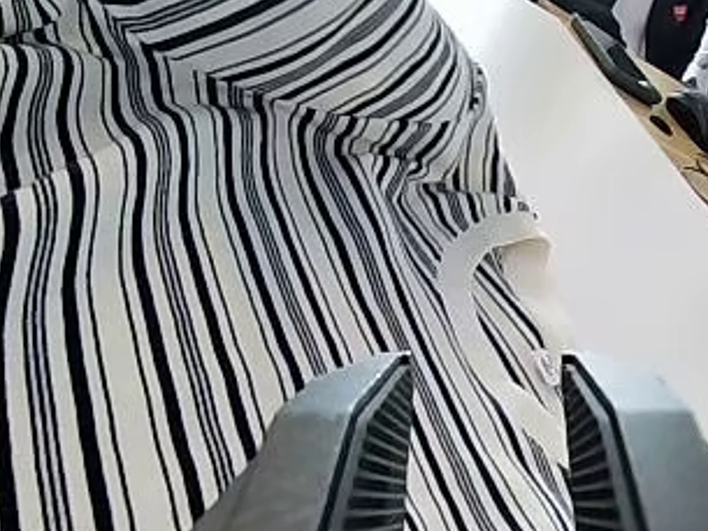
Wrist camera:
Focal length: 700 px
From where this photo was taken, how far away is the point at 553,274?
Depth: 0.337 m.

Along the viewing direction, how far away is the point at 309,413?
0.079 m or so.

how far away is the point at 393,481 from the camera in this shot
Close to 0.084 m.

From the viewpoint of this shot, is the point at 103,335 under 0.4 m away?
Yes

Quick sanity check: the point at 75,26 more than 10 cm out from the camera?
Yes

